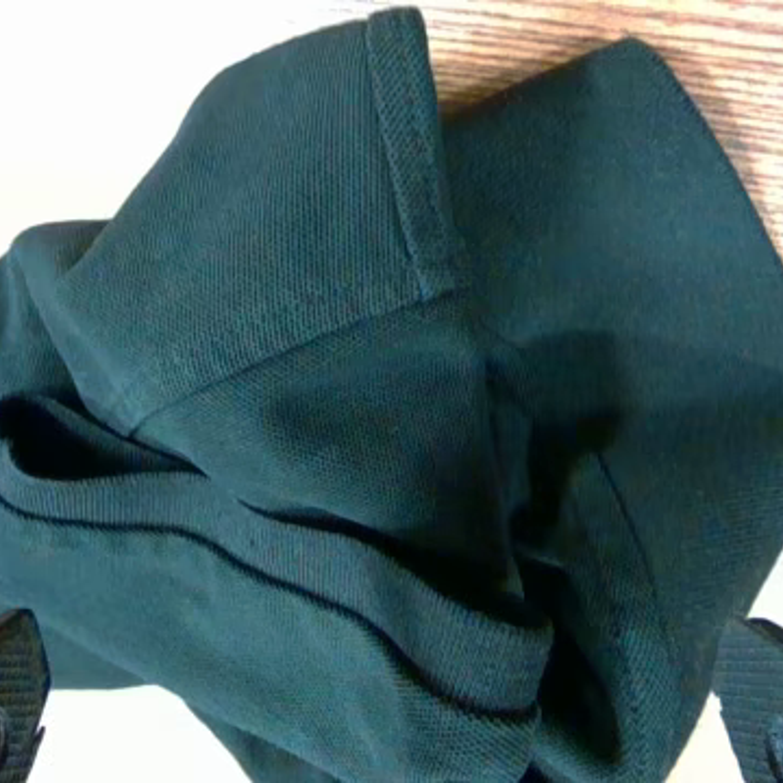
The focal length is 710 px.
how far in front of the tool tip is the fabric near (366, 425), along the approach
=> About 46 millimeters.
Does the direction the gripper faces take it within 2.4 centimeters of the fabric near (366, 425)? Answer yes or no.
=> Yes
